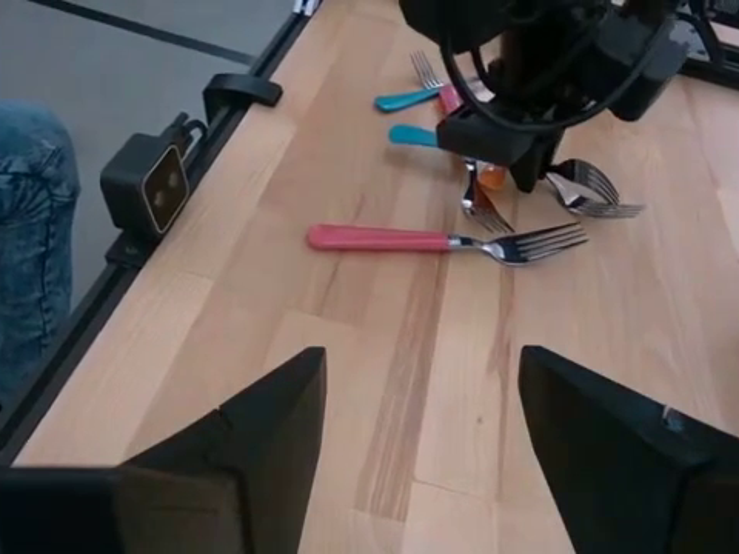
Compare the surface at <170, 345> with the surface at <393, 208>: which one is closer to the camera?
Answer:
the surface at <170, 345>
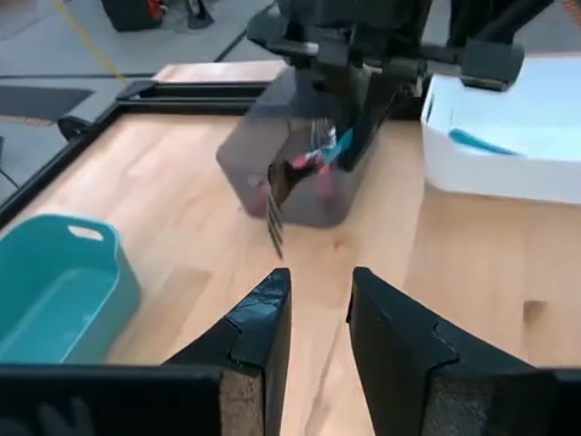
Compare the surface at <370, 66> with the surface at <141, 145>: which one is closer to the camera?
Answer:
the surface at <370, 66>
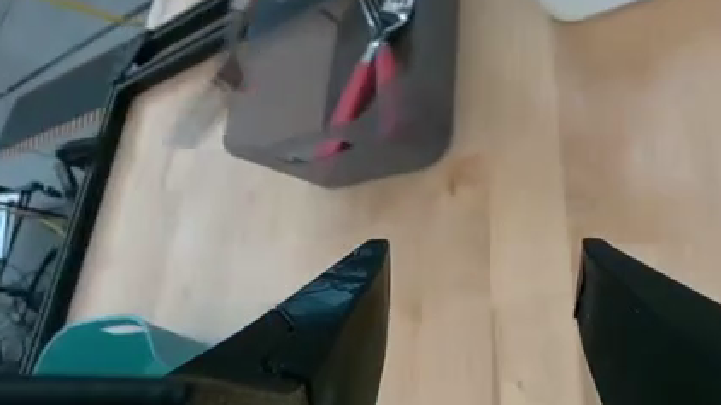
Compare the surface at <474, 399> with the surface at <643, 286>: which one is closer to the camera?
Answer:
the surface at <643, 286>
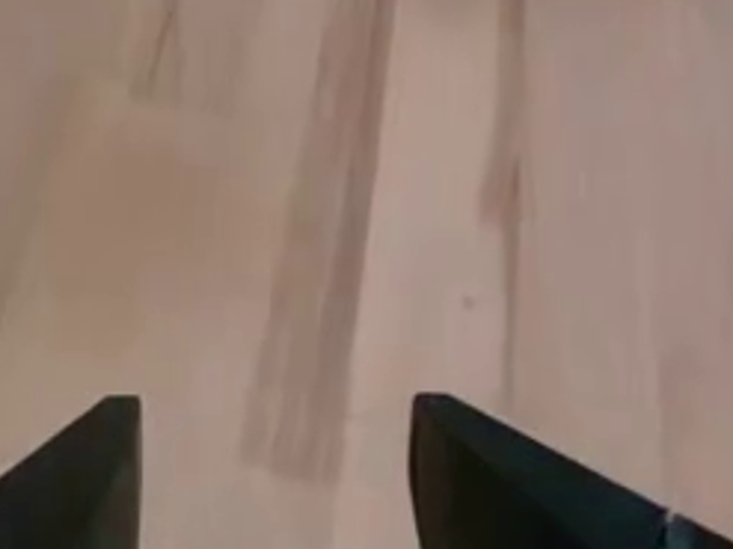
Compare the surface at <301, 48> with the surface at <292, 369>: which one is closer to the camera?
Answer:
the surface at <292, 369>
